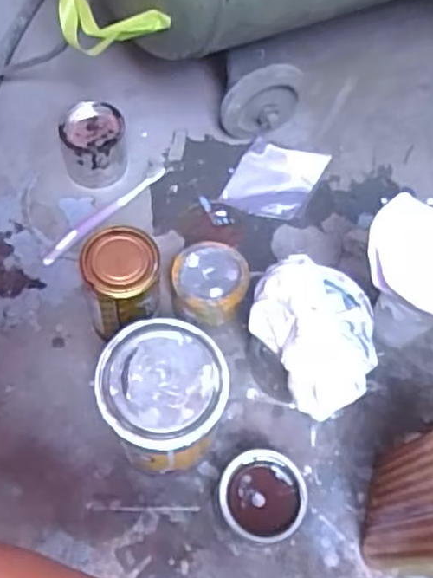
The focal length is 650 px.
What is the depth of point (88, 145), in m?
0.728
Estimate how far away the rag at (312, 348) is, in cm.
56.2
